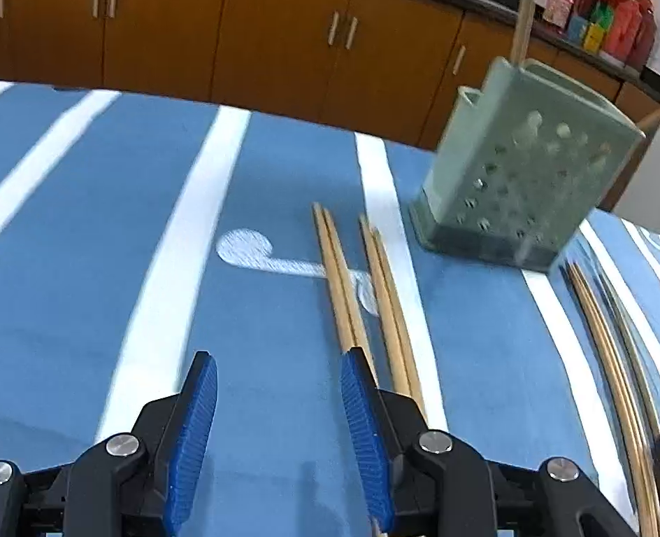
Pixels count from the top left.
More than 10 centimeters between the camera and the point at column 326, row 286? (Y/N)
Y.
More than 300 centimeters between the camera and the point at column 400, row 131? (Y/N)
N.
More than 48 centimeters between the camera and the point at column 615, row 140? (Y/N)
N.
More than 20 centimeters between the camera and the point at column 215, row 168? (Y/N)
Y.
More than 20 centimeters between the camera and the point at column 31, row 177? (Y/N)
Y.
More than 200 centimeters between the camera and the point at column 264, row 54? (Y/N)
N.
